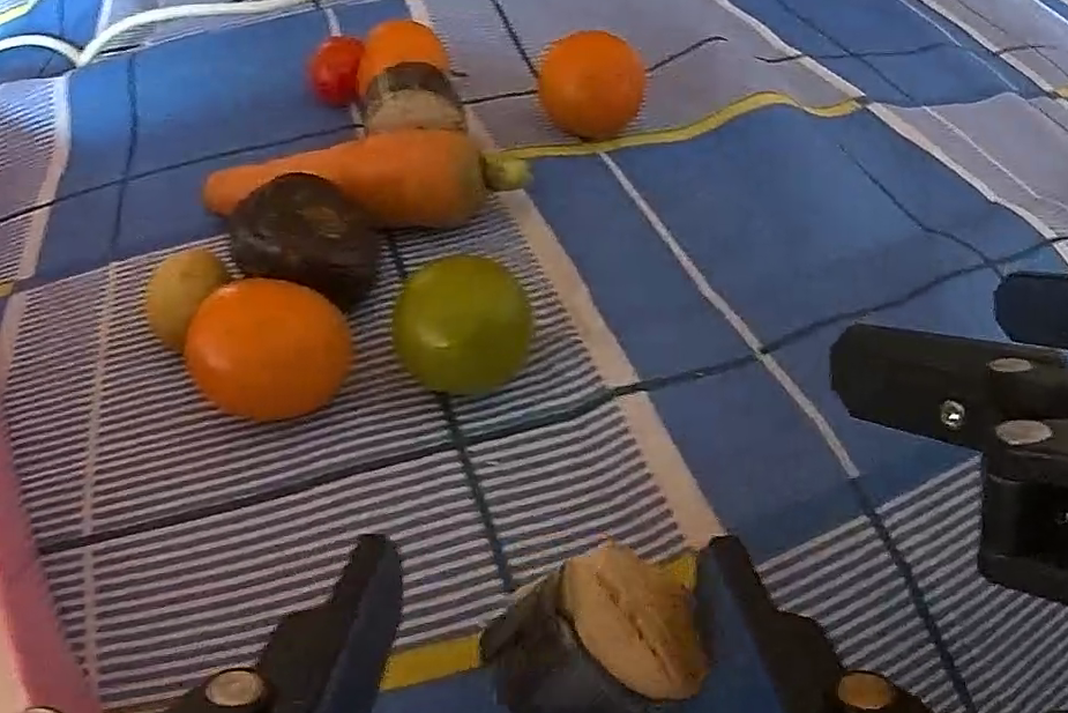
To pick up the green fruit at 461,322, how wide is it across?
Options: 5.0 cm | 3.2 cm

3.2 cm

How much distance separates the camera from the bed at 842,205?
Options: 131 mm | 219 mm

219 mm

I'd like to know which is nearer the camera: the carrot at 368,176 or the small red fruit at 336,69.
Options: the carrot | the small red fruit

the carrot

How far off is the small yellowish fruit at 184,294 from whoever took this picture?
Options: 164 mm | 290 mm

164 mm

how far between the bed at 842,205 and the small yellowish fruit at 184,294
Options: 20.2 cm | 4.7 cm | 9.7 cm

20.2 cm

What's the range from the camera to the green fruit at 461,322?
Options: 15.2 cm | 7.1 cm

15.2 cm

